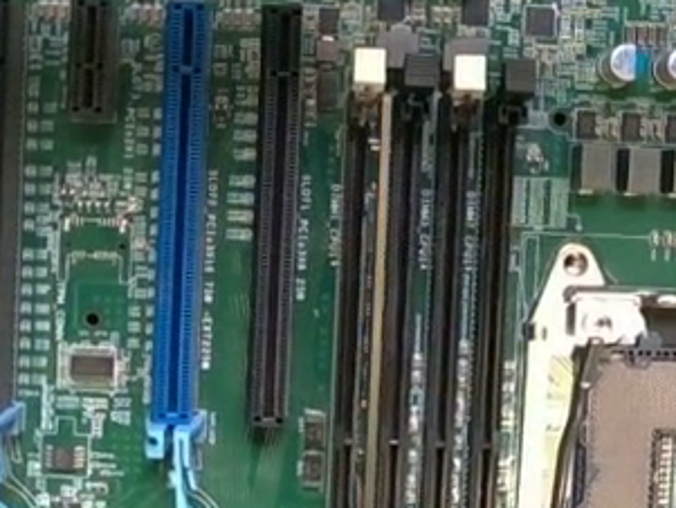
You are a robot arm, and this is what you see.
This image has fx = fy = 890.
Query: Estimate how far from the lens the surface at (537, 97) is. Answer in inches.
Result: Approximately 7.9 in.
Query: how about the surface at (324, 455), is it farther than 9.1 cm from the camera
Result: Yes
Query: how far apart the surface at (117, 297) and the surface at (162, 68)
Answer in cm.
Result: It's about 5.2 cm.
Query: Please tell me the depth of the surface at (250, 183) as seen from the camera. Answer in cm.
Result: Roughly 19.7 cm from the viewpoint.
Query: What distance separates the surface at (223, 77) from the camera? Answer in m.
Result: 0.195 m, roughly.
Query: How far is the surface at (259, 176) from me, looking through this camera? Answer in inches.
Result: Looks like 7.6 in.
